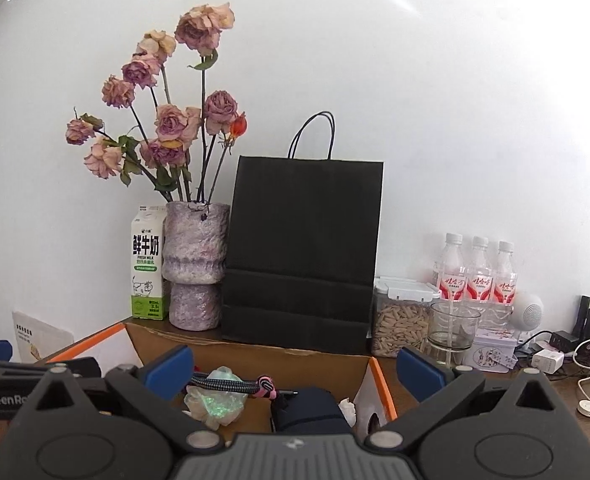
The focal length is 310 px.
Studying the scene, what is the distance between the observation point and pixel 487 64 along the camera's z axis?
0.54 m

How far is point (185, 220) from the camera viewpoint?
1.769 ft

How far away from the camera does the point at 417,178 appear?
23.15 inches

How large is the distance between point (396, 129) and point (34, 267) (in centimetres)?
115.2

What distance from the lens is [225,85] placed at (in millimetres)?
645

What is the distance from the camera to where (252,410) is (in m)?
0.32

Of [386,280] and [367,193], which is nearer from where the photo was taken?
[367,193]

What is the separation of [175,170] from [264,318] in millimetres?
317

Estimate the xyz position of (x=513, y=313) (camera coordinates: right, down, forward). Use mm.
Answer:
(451, 139, 515)

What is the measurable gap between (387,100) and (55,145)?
3.158ft

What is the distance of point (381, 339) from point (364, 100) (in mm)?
473

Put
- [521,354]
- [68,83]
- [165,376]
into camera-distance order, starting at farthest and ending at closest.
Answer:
1. [68,83]
2. [521,354]
3. [165,376]

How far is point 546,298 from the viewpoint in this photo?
21.28 inches

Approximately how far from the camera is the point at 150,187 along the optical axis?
0.69m

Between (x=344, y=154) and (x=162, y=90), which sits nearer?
(x=344, y=154)

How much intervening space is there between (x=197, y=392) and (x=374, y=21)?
784 mm

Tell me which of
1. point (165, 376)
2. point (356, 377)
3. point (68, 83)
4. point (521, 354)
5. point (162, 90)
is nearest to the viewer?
point (165, 376)

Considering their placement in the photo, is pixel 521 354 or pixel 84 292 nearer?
pixel 521 354

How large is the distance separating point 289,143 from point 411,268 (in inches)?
13.99

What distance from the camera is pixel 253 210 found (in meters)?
0.54

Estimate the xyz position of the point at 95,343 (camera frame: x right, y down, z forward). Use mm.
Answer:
(-241, 117, 305)

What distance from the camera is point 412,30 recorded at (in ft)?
1.86

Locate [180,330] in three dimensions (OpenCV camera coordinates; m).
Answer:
(-0.226, 0.173, 0.565)
